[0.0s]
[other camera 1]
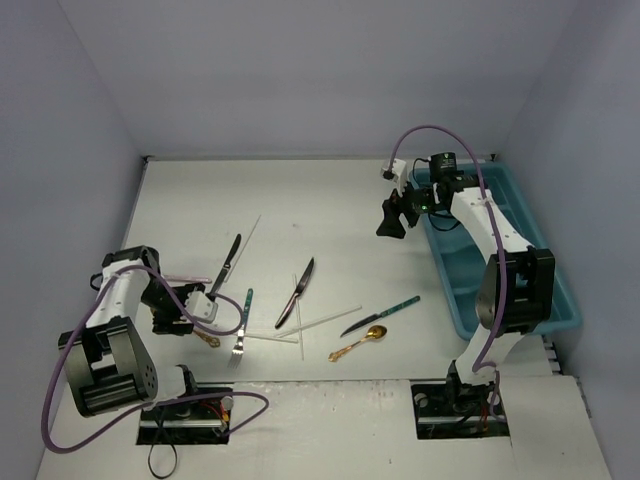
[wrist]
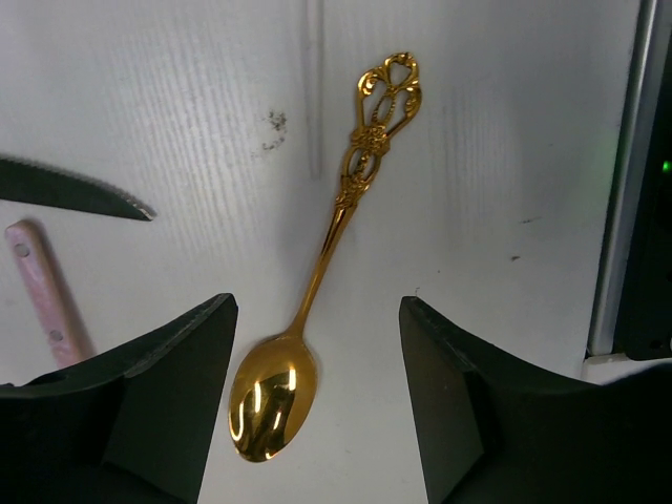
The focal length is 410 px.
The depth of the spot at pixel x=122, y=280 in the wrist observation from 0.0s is 20 cm.
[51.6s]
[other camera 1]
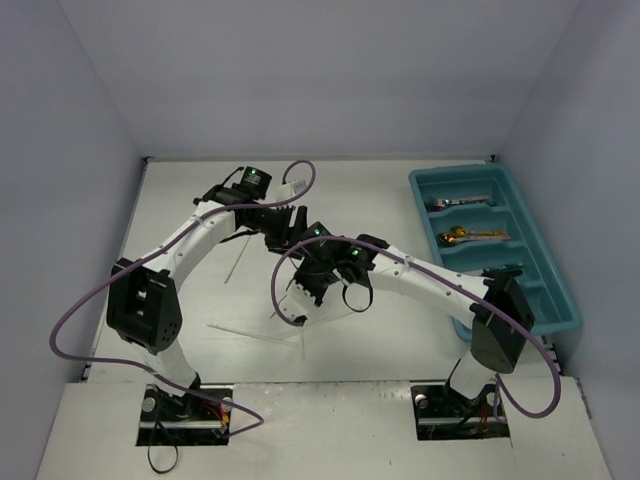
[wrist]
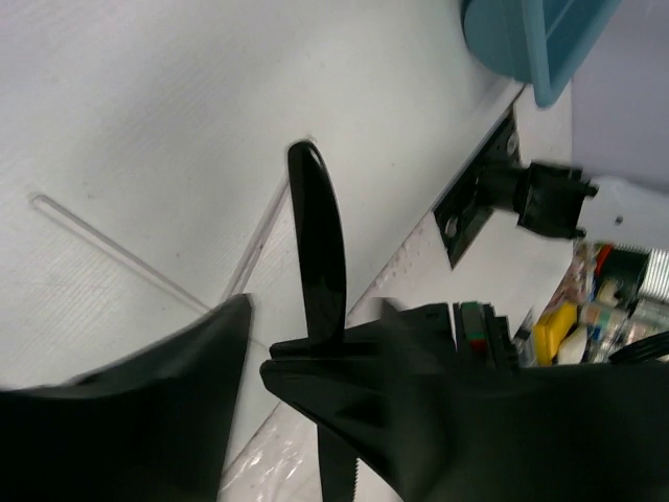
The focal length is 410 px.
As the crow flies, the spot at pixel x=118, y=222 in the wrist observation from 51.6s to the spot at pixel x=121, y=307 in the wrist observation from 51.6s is 6 cm.
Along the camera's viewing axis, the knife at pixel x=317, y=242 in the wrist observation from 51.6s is 13 cm out.
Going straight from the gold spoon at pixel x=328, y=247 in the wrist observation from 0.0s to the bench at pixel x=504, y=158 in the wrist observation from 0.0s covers 8 cm.
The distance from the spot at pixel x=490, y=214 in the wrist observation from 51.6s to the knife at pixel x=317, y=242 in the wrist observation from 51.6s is 54 cm.
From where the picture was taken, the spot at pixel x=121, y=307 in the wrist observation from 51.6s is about 26 cm away.
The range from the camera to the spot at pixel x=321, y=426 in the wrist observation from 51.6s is 17 cm.
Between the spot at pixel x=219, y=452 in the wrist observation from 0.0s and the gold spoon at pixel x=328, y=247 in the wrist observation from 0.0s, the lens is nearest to the gold spoon at pixel x=328, y=247 in the wrist observation from 0.0s.
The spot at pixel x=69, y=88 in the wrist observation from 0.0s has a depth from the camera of 16 cm.
